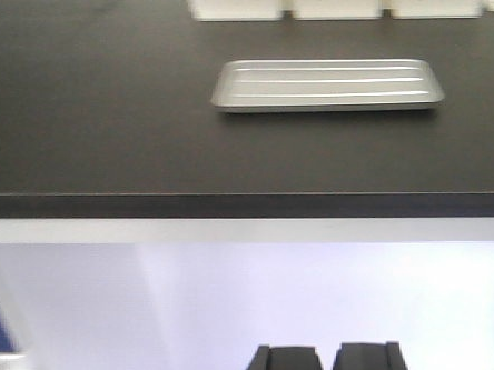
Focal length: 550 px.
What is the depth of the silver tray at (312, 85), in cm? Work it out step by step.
Real size ≈ 24.7 cm
Endpoints: (216, 86), (438, 85)
Apparent size = sqrt((438 - 216)^2 + (86 - 85)^2) = 222 px
Depth = focal length * real size / apparent size = 550 * 24.7 / 222 = 61.2 cm
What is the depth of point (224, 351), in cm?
101.8
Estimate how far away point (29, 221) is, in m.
0.44
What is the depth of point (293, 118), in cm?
53.9
